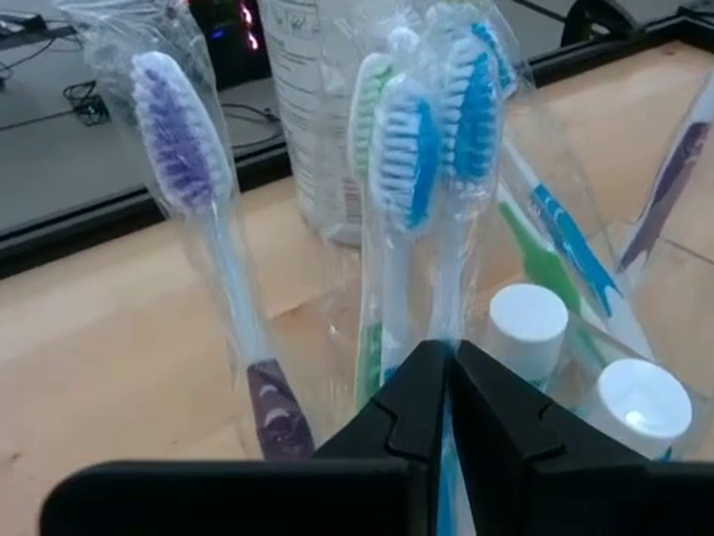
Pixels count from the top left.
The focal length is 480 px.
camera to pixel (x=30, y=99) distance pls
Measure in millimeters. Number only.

2298

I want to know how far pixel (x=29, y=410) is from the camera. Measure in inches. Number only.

9.6

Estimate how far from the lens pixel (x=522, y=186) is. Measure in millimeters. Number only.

156

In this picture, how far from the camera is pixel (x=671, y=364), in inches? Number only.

8.5

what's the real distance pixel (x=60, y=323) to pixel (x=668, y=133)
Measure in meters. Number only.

0.415

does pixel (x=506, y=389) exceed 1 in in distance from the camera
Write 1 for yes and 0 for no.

1

